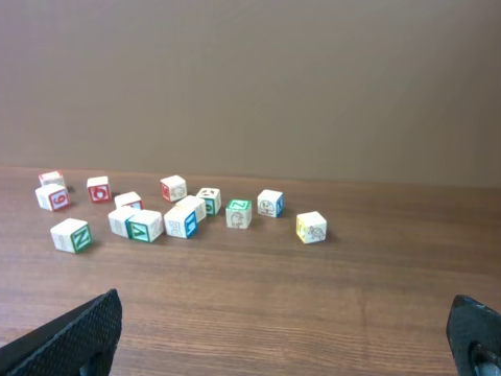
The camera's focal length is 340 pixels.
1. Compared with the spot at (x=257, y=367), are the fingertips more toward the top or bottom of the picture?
Top
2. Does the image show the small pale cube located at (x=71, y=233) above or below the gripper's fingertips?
Above
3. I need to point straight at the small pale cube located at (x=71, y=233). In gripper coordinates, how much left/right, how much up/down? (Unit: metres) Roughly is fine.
Left by 0.26 metres, then down by 0.15 metres
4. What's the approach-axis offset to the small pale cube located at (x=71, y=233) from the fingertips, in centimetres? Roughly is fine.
~27 centimetres
